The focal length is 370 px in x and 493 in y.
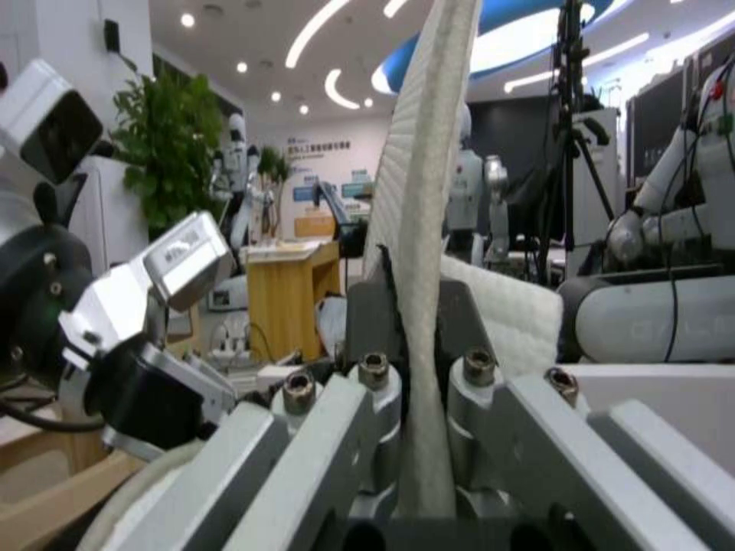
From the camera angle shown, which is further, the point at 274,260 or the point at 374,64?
the point at 374,64

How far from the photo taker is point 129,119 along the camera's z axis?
2831 mm

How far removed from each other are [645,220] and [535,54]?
533.6cm

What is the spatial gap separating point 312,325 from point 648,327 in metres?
1.462

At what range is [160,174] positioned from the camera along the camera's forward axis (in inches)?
112.00

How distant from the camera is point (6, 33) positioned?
2.451m

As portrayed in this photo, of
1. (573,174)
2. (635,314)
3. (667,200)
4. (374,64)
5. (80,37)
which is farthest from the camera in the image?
(374,64)

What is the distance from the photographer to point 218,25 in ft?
15.169

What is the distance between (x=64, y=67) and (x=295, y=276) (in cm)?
216.3

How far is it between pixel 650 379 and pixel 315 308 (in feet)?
5.885

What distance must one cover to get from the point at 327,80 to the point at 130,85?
356.3 cm

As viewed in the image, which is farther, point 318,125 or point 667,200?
point 318,125

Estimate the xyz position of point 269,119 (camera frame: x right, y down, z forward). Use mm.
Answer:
(-1785, -2101, 6685)

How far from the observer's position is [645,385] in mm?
358

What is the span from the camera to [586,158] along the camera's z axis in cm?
170.1

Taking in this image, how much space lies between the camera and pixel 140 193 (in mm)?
2707

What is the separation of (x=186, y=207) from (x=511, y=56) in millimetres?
5043

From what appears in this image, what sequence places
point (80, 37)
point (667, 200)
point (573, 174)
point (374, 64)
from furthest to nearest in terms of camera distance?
point (374, 64) > point (80, 37) > point (573, 174) > point (667, 200)

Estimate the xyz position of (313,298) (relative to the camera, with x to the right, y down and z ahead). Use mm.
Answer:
(-312, 99, 2095)

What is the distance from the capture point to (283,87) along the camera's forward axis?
6.095 meters

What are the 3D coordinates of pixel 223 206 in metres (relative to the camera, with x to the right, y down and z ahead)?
(-1.316, -0.463, 3.350)

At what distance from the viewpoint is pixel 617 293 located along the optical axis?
2.900 ft

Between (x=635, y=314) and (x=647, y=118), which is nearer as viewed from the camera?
(x=635, y=314)
